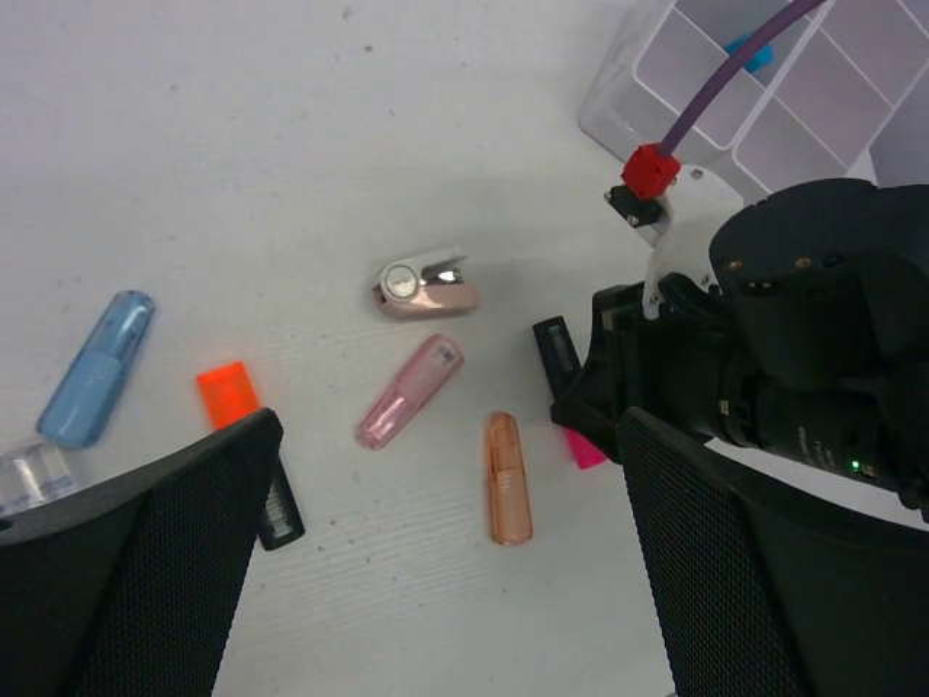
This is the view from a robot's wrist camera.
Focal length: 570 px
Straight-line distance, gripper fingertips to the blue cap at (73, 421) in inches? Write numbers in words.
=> nine inches
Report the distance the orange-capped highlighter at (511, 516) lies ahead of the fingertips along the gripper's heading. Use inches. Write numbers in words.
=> three inches
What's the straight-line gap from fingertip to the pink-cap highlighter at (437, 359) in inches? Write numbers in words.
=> eight inches
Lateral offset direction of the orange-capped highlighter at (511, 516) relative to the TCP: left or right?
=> right
